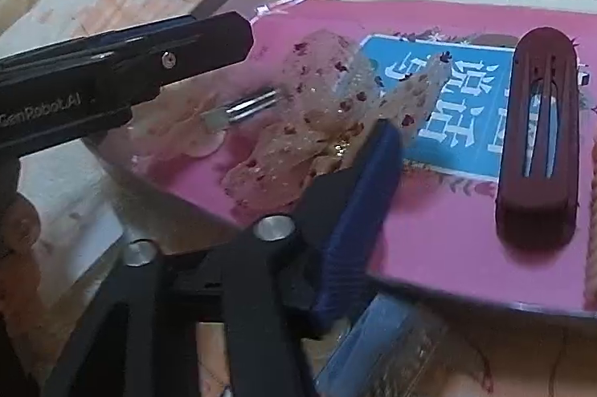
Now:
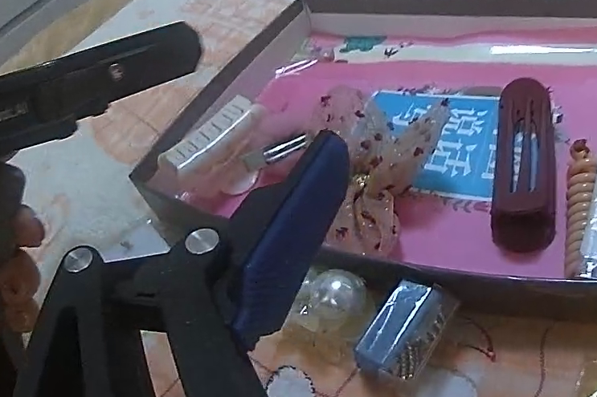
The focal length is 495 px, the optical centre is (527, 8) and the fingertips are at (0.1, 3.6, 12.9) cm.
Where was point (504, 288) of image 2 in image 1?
[509, 314]
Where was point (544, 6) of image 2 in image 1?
out of view
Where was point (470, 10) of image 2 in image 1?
out of view
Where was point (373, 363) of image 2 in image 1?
out of view
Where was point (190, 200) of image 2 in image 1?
[146, 164]
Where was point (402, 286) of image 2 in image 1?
[377, 302]
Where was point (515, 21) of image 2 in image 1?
out of view
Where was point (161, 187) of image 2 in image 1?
[115, 149]
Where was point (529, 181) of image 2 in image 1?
[546, 163]
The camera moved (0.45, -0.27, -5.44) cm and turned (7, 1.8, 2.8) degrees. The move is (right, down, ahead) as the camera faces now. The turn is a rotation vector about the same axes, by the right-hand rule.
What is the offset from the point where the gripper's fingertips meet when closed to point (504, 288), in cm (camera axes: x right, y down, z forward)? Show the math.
In image 1: (509, 314)
Lens distortion: large, but it has little effect on this depth
With the camera's turn undone = (509, 314) rotated by (-7, -1.8, -2.8) degrees = (509, 406)
Parallax in y = 406 − 288 = 118 px
Pixels from centre = 406 − 8 = 398 px
Depth = (focal length × move down − pixels from centre × move ahead) ÷ parallax = (495 × (-0.27) − 398 × (-5.44)) ÷ 118 = (-133.65 − (-2165.12)) ÷ 118 = 2031.47 ÷ 118 = 17.2 cm
Right of the camera ≈ -0.9 cm
Down from the camera ≈ 11.0 cm
From the fingertips = (right, down, depth) − fingertips = (-0.9, 11.0, 17.2) − (0.1, 3.6, 12.9) = (-1.0, 7.4, 4.3) cm
If I closed now, would that point be between the fingertips? no
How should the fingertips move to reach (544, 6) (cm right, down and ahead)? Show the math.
In image 1: out of view, so can't triangulate
Estimated depth ≈ 36.6 cm
Right of the camera = (x − centre x) × depth ÷ focal length = (544 − 527) × 36.6 ÷ 495 = 1.3 cm
Down from the camera = (y − centre y) × depth ÷ focal length = (6 − 8) × 36.6 ÷ 495 = -0.1 cm
From the fingertips = (right, down, depth) − fingertips = (1.3, -0.1, 36.6) − (0.1, 3.6, 12.9) = (1.2, -3.7, 23.7) cm
If I closed now, would that point be between the fingertips? no
